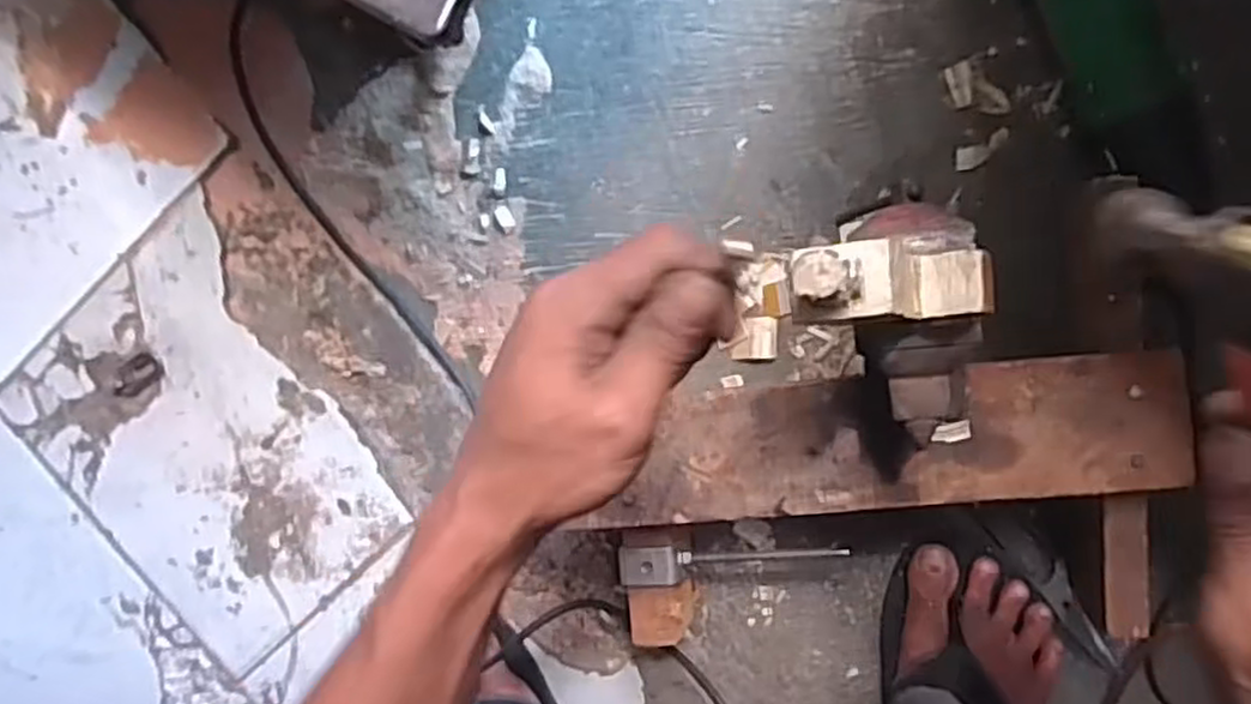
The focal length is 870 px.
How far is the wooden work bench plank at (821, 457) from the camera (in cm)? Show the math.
Edge pixels: (578, 519), (1194, 478)
Actual span ≈ 36.5 cm
Apparent span = √((1194 - 578)² + (519 - 478)²) = 617 px
Distance from the camera = focal length · actual span / apparent span = 870 · 36.5 / 617 = 51.5 cm
